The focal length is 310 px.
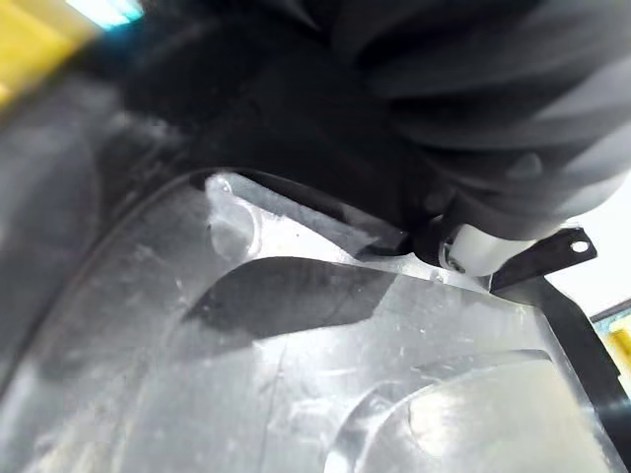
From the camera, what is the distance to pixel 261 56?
0.090 m

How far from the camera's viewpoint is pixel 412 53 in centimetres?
6.1

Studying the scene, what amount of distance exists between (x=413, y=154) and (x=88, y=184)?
0.099m

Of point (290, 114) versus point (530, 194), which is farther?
point (290, 114)

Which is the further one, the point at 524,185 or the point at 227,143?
the point at 227,143

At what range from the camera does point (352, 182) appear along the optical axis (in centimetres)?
11.7

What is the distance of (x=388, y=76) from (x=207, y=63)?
57 millimetres

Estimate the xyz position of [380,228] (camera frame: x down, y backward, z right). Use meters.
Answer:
(-0.011, -0.127, 0.024)

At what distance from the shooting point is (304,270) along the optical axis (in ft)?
0.372

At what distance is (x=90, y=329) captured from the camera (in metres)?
0.079

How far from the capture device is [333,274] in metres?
0.118

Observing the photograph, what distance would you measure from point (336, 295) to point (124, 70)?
0.097m

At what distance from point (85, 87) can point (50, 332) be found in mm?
70

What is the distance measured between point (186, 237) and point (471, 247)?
0.303 ft

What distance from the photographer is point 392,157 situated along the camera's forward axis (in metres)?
0.110

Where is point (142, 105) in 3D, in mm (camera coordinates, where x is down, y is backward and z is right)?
(-44, -91, -53)

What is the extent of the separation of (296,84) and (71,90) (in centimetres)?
6.7

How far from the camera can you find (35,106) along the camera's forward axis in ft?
0.304

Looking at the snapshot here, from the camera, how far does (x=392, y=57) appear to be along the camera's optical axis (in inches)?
2.53

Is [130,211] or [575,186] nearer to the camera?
[575,186]

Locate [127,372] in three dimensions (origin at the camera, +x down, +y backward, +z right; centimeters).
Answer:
(3.0, -7.9, -5.0)
